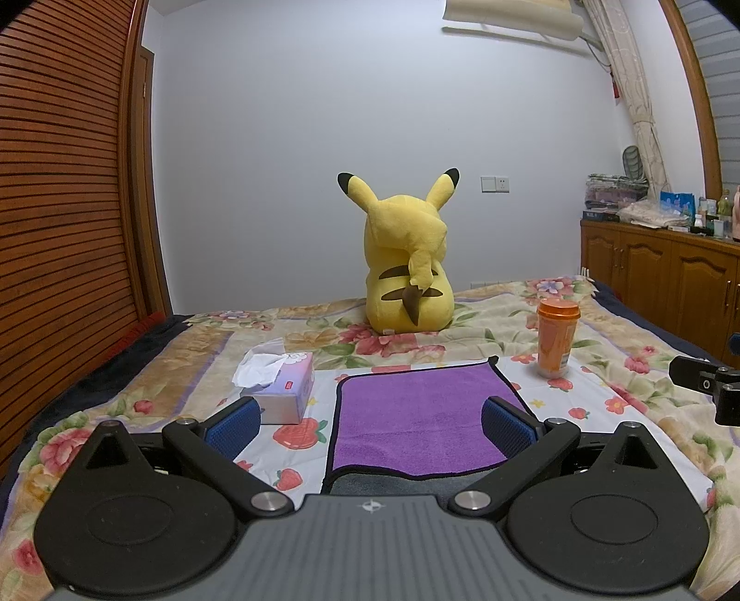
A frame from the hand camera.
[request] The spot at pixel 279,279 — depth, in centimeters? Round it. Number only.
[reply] 191
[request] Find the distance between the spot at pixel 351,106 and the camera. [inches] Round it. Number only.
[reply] 64
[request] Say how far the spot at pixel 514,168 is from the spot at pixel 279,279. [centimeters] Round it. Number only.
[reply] 152
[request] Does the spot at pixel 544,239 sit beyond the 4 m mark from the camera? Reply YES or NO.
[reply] NO
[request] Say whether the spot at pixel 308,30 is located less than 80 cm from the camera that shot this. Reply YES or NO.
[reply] NO
